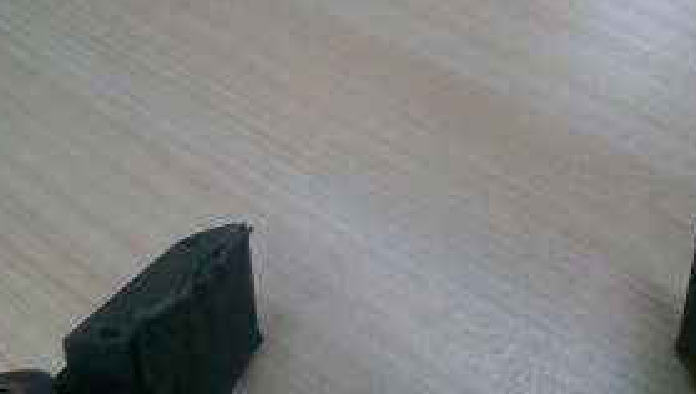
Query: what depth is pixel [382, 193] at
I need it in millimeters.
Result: 122 millimeters
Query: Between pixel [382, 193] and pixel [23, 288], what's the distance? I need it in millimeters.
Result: 77 millimeters
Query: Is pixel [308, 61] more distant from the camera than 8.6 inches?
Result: No
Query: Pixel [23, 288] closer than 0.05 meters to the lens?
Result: No
